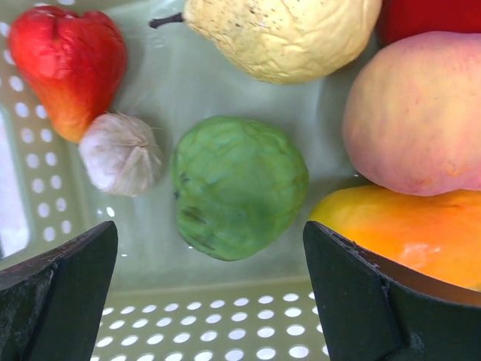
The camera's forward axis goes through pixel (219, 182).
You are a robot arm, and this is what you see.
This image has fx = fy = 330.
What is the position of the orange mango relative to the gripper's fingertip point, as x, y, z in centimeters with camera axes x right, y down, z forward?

(10.5, 0.4, -0.2)

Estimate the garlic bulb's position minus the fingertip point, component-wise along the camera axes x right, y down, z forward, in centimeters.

(-4.9, -3.6, 3.0)

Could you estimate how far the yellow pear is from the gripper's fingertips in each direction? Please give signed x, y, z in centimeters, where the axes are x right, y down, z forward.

(3.0, -8.3, -1.7)

